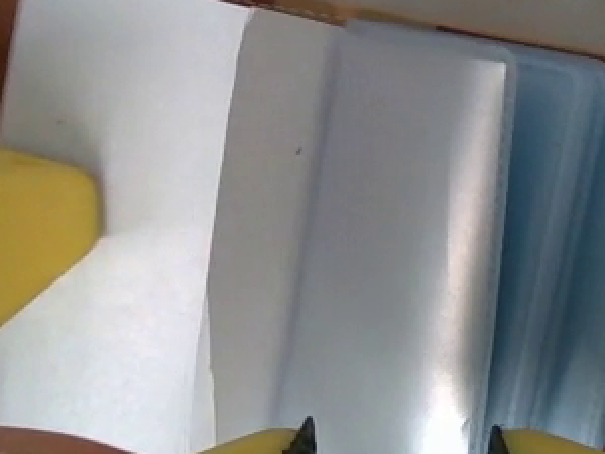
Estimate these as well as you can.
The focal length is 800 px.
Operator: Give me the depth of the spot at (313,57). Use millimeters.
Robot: Estimated at 141 mm.
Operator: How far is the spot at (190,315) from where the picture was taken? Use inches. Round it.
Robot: The spot at (190,315) sits about 6 in away.
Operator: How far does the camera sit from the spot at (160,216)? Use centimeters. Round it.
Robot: The spot at (160,216) sits about 16 cm away.
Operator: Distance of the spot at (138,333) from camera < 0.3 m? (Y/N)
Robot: Y
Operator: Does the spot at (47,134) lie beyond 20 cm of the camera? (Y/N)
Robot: N
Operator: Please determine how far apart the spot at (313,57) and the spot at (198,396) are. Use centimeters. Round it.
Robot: roughly 7 cm
